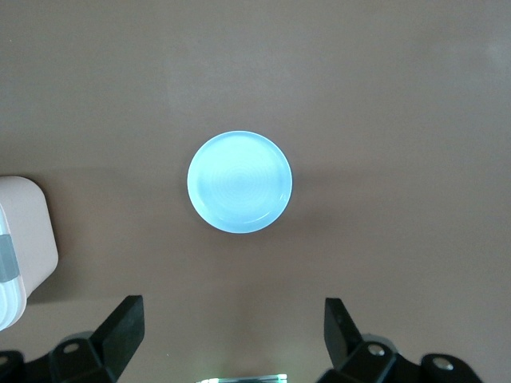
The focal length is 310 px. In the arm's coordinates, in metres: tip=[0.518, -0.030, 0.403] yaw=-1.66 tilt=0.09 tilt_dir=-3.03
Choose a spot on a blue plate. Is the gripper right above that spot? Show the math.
Blue plate: at (239, 183)
Going straight down, the gripper lands at: (245, 181)
Offset right in the image ~ -0.010 m
Offset up in the image ~ -0.004 m
Image right, in the arm's axes = (cos(yaw), sin(yaw)) = (cos(-1.66), sin(-1.66)) = (-0.089, -0.996)
Image up, in the arm's axes = (-sin(yaw), cos(yaw)) = (0.996, -0.089)
Move = offset right * image right + offset up * image up = -0.010 * (-0.089, -0.996) + (-0.004) * (0.996, -0.089) = (-0.003, 0.010) m
Goal = tip + move = (0.518, -0.030) + (-0.003, 0.010) = (0.515, -0.020) m
Distance to move = sqrt((-0.003)**2 + 0.010**2) = 0.010 m
Lined up (within 0.02 m)? 0.010 < 0.02, so yes
